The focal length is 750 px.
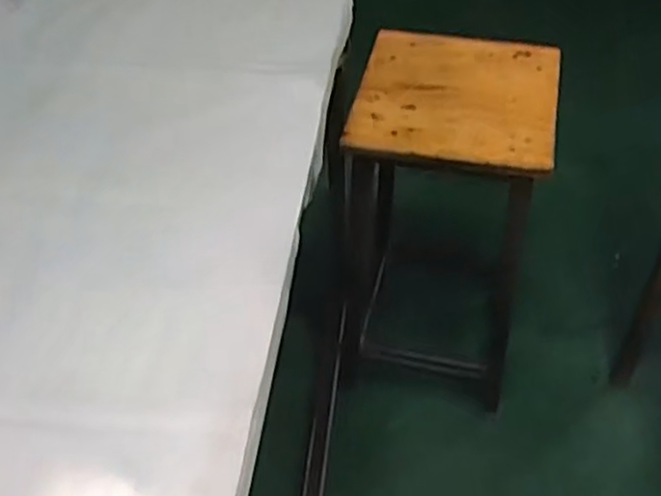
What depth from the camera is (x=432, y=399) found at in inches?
57.05

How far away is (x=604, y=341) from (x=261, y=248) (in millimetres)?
1047

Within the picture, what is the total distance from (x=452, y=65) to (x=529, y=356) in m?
0.668

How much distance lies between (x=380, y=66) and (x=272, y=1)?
0.815 ft

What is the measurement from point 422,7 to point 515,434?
3.960 ft

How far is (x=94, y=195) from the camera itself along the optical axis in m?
0.799

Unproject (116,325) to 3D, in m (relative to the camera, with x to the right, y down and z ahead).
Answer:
(-0.189, 0.069, 0.673)

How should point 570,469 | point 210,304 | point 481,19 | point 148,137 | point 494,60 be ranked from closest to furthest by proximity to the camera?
point 210,304, point 148,137, point 494,60, point 570,469, point 481,19

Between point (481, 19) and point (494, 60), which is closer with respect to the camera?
point (494, 60)

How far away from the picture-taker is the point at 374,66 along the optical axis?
3.942 feet

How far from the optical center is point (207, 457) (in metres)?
0.560

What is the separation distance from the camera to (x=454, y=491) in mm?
1400

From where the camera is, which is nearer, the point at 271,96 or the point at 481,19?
the point at 271,96

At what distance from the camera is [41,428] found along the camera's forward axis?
59.0 centimetres

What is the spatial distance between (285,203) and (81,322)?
0.740 ft

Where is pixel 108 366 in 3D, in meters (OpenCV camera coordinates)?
(-0.186, 0.099, 0.640)

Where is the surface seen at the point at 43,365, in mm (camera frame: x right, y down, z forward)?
(-239, 98, 637)

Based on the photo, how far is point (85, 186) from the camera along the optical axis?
2.662 ft

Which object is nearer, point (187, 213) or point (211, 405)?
point (211, 405)

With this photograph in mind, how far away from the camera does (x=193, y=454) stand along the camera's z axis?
22.15 inches

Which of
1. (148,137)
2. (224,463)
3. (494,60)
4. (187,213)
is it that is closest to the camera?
(224,463)

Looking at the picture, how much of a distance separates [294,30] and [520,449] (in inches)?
36.25

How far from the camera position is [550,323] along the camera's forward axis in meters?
1.716
